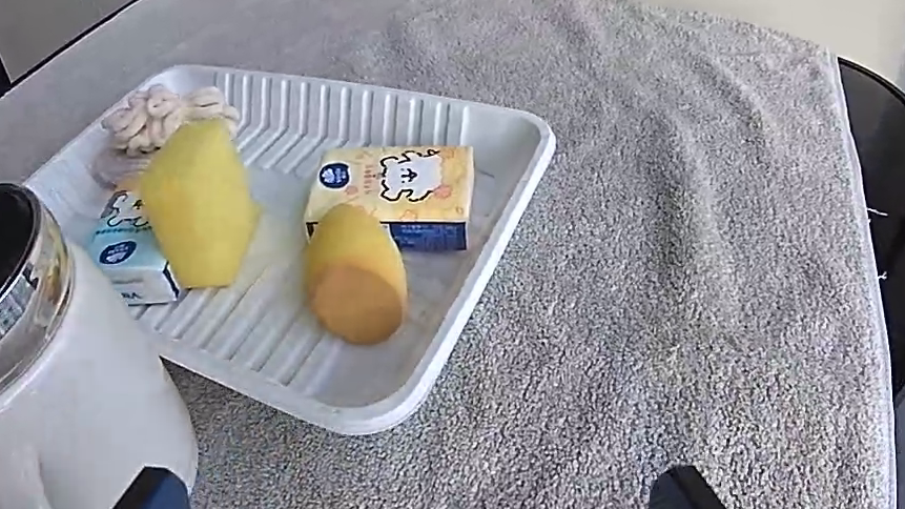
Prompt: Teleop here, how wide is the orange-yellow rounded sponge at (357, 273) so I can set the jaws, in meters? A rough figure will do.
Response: 0.04 m

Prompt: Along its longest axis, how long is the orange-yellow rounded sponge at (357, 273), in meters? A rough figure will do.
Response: 0.06 m

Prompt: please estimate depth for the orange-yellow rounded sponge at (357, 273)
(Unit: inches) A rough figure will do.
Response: 10 in

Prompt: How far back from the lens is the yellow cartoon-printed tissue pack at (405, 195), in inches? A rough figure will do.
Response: 11 in

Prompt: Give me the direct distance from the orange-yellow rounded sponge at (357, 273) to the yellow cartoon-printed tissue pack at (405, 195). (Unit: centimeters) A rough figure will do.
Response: 6 cm

